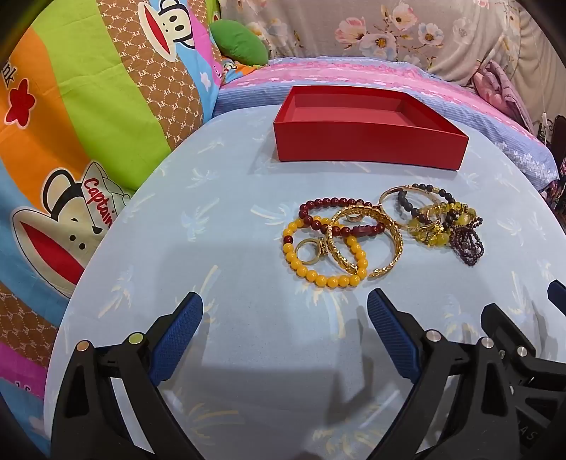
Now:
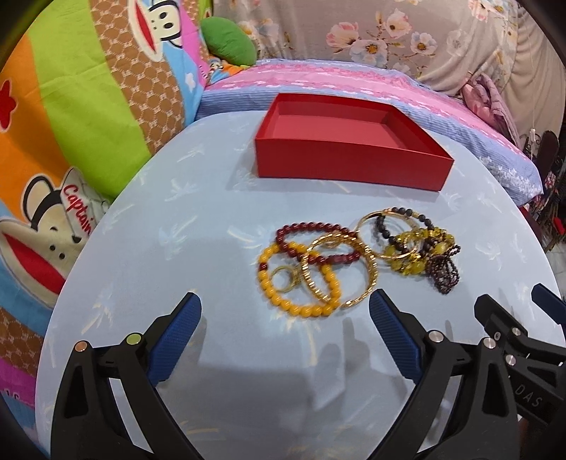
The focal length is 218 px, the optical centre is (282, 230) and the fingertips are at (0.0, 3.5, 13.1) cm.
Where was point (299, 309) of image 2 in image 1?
[325, 280]
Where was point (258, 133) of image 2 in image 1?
[276, 118]
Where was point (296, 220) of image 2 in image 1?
[319, 196]
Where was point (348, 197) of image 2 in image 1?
[368, 175]
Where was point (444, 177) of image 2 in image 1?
[461, 156]
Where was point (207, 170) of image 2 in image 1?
[227, 159]
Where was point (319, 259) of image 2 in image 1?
[344, 230]
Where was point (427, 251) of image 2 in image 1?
[450, 223]
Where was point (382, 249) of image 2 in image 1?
[405, 223]
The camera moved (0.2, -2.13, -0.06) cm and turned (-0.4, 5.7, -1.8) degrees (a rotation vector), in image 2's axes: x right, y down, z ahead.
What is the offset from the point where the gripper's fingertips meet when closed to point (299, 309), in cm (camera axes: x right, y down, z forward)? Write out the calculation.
In image 1: (325, 280)
Lens distortion: too large to triangulate
Estimated depth ~ 14.0 cm
Right of the camera ~ 1.1 cm
Down from the camera ~ 5.4 cm
From the fingertips = (right, down, depth) - fingertips = (1.1, 5.4, 14.0) - (0.0, 3.5, 13.1) = (1.1, 1.9, 0.9) cm
Would the fingertips close on that exact spot? no
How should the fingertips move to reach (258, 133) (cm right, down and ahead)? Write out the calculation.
In image 1: (276, 118)
Lens distortion: too large to triangulate
Estimated depth ~ 22.0 cm
Right of the camera ~ -2.7 cm
Down from the camera ~ -10.6 cm
From the fingertips = (right, down, depth) - fingertips = (-2.7, -10.6, 22.0) - (0.0, 3.5, 13.1) = (-2.7, -14.1, 8.9) cm
Would the fingertips close on that exact spot? no
